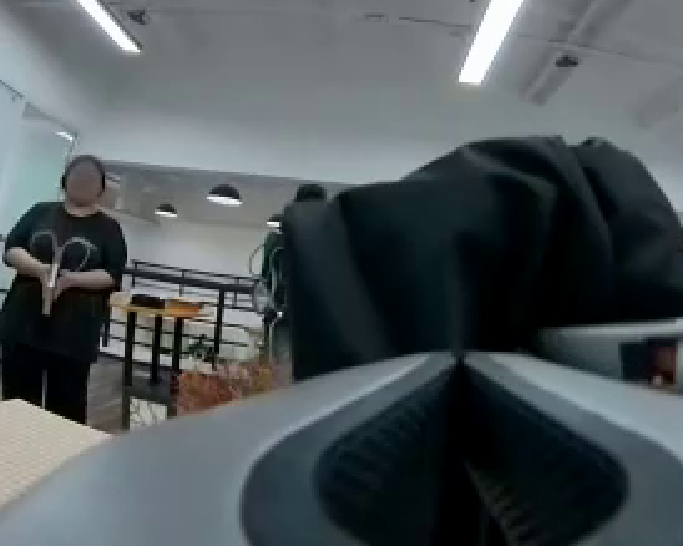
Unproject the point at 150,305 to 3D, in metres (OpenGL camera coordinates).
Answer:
(-1.519, -0.301, -3.088)

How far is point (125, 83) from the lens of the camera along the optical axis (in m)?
3.994

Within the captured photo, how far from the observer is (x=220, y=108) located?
12.699 ft

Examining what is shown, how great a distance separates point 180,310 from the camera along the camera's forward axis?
3126mm

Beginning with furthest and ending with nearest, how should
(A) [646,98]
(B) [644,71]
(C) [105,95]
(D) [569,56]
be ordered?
(C) [105,95] > (A) [646,98] > (B) [644,71] > (D) [569,56]

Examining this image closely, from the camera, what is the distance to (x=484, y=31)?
186.0cm

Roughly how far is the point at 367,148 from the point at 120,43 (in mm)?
2454

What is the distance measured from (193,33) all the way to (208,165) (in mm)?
1511

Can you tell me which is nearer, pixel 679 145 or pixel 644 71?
pixel 644 71

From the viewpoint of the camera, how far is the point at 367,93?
12.193 feet

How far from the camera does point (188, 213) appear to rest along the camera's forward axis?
18.063ft

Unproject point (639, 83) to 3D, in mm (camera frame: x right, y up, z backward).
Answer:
(3135, 1900, -2807)

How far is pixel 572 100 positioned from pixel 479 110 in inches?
47.34

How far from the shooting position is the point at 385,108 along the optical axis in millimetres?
3704

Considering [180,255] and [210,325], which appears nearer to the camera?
[210,325]

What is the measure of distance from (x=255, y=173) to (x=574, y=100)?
12.179ft

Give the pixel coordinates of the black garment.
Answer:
(489, 255)

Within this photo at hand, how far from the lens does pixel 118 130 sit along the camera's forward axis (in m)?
3.984
